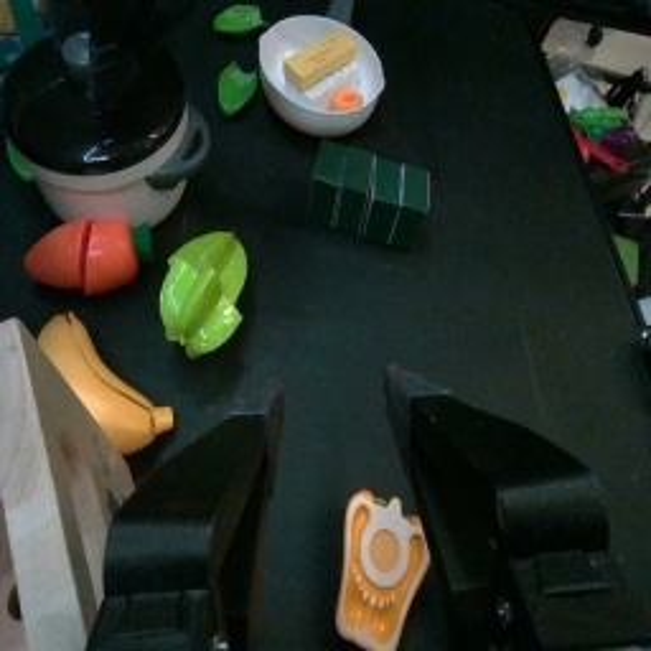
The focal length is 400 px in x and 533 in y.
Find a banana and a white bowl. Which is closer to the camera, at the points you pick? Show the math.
Banana: pixel (97, 382), depth ~ 21.8 cm
White bowl: pixel (324, 120), depth ~ 33.7 cm
Compare the depths: 21.8 < 33.7
Answer: banana
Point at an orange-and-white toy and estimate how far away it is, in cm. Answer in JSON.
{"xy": [380, 565], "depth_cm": 21.0}
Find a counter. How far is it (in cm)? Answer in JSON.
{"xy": [484, 280], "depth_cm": 32.5}
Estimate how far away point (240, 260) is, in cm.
27.0
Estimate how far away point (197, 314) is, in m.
0.238
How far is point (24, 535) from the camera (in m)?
0.100
